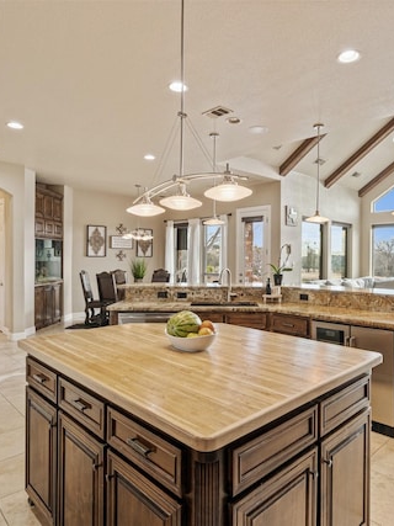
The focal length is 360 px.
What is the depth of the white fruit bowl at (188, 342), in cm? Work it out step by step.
Edges: (166, 336), (216, 336)
Actual size ≈ 24.2 cm
Size in the image = 216 − 166 = 50 px
Depth = focal length × actual size ÷ size in the image = 360 × 24.2 ÷ 50 = 174.2 cm
